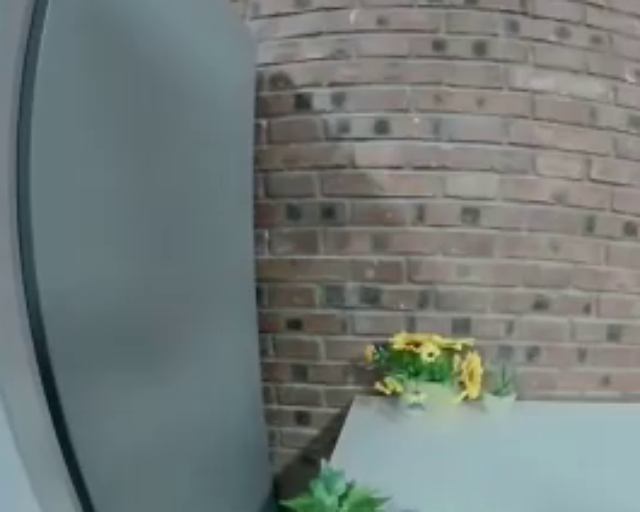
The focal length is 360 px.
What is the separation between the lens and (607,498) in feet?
1.11

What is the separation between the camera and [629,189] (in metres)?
0.62

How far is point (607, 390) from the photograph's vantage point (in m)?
0.64

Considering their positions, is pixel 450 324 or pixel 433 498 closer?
pixel 433 498

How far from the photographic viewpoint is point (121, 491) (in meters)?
0.31

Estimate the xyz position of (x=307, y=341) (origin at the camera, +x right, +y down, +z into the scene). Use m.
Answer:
(-0.029, 0.186, 0.789)

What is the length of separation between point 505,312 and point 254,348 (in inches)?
20.72

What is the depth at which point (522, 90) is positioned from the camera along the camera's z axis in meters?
0.67

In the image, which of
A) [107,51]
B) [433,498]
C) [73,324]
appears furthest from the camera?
[433,498]

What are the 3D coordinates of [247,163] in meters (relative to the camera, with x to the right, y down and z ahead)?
(-0.135, -0.175, 0.700)

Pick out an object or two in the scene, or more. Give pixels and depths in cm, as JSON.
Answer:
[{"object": "brick wall", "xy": [578, 90], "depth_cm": 64.0}]

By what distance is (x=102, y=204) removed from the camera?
339 millimetres

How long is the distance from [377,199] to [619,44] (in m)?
0.64

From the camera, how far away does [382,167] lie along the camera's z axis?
29.02 inches

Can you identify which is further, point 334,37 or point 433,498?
point 334,37

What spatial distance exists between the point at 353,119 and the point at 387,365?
1.643 ft

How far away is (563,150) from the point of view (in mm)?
653

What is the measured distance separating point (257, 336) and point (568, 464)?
2.069ft
